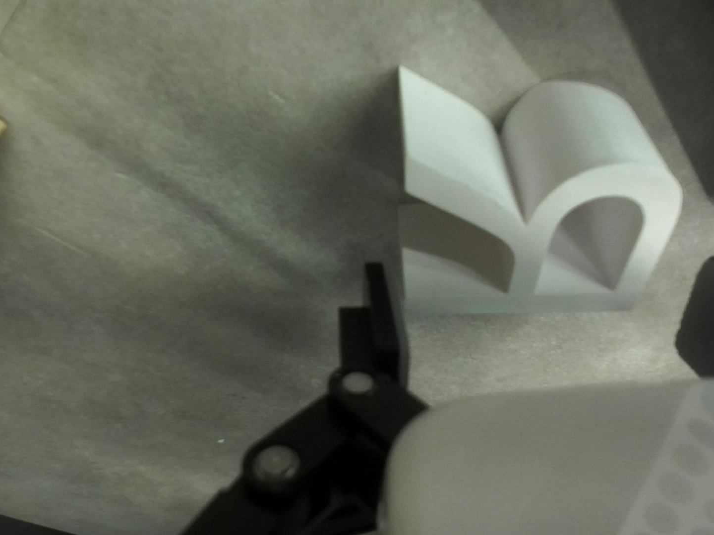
Give the depth of the spot at (x=43, y=29) relative to the camera.
A: 8 cm
B: 14 cm
C: 3 cm
D: 5 cm
B

When you look at this photo, can you tell me which of the two, the spot at (x=472, y=416) or the spot at (x=644, y=356), is positioned farther away from the camera that took it?
A: the spot at (x=644, y=356)
B: the spot at (x=472, y=416)
A

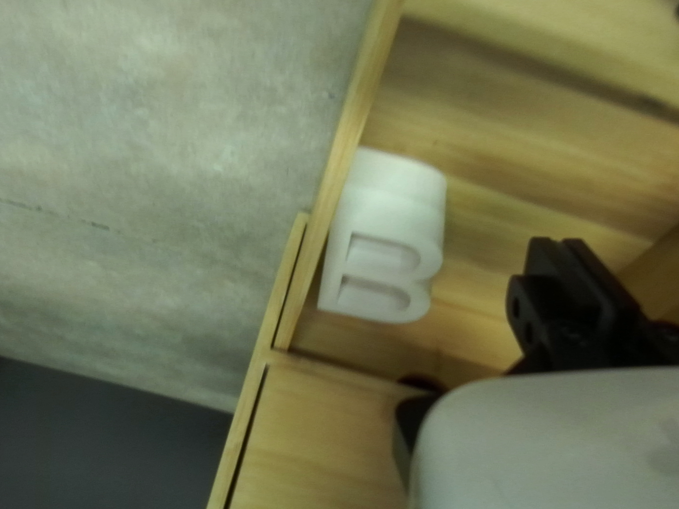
Give the depth of the spot at (x=399, y=67) relative to the camera.
A: 18 cm
B: 4 cm
C: 8 cm
A

When you look at this photo, can you tell me which of the two, the spot at (x=486, y=336) or the spot at (x=264, y=448), is positioned farther away from the camera that took it?
A: the spot at (x=264, y=448)
B: the spot at (x=486, y=336)
B

